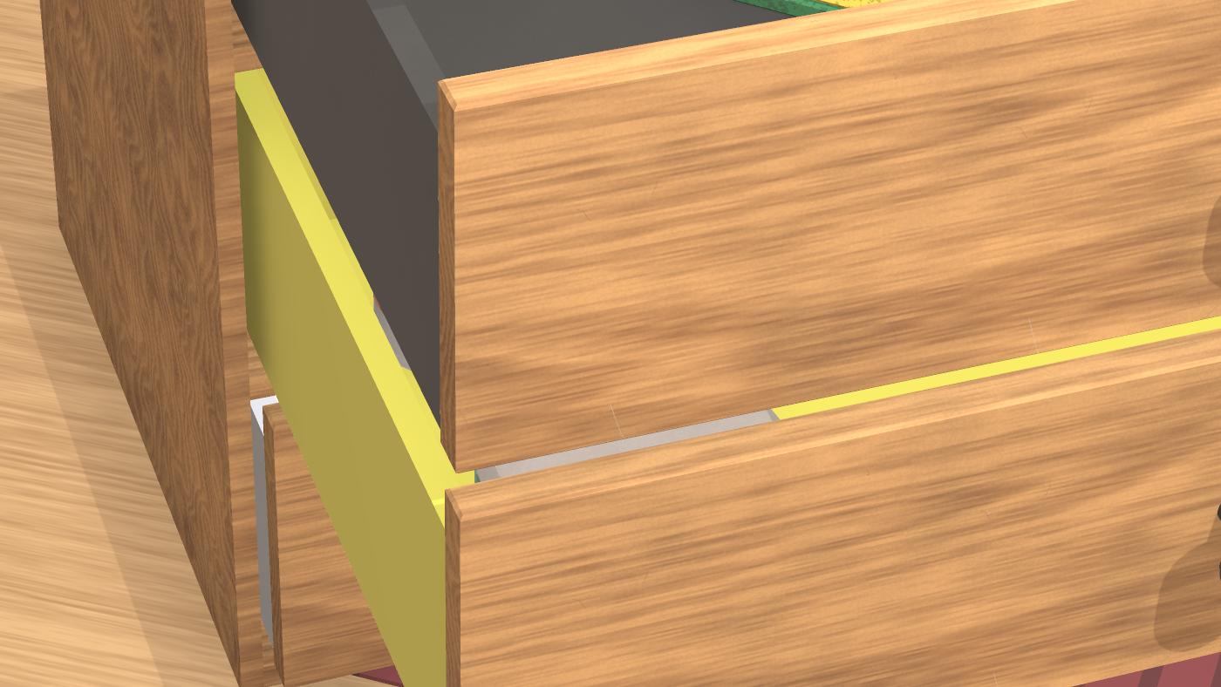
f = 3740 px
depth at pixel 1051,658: 38.1 inches.
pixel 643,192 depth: 32.7 inches.
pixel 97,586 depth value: 46.5 inches.
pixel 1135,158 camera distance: 34.4 inches.
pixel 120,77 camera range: 44.9 inches.
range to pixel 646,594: 35.5 inches.
